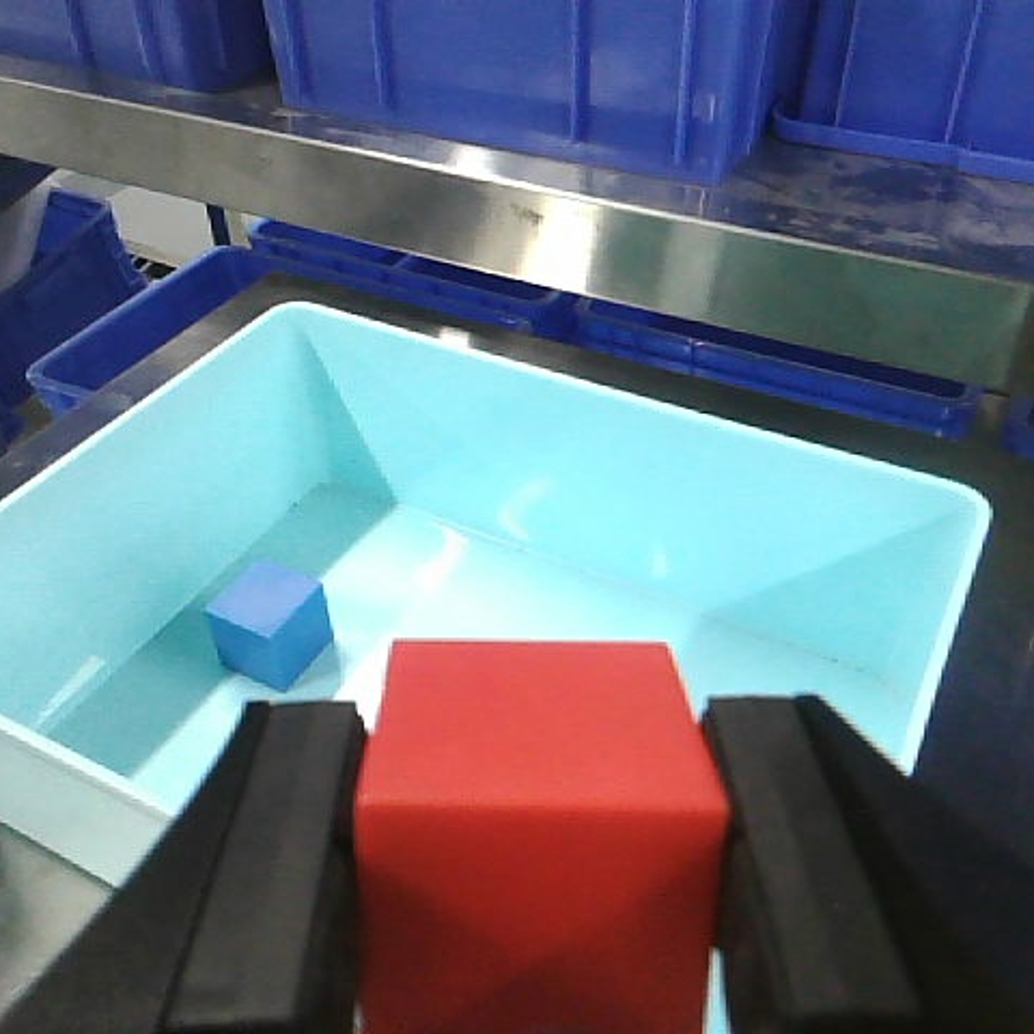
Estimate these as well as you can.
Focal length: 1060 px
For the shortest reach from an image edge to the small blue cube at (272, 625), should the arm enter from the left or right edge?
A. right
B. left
B
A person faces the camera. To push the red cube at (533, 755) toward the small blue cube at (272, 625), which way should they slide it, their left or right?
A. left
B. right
B
